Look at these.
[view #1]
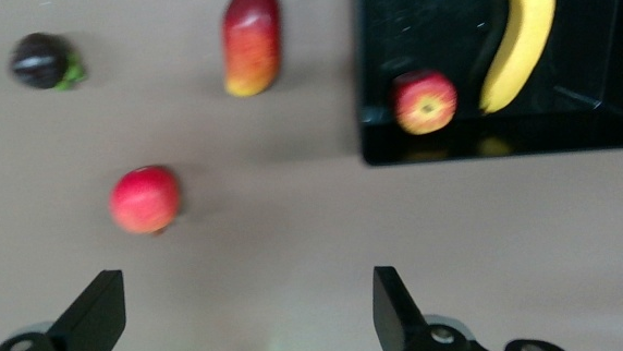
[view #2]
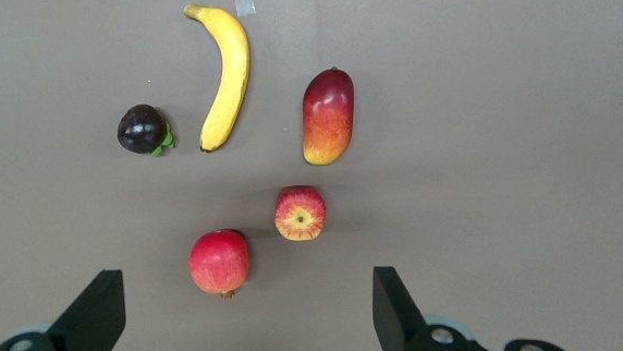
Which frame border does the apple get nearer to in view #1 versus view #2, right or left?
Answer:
right
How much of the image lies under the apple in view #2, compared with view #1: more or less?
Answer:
less
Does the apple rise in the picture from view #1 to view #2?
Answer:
no
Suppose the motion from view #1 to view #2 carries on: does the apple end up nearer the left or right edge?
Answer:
left
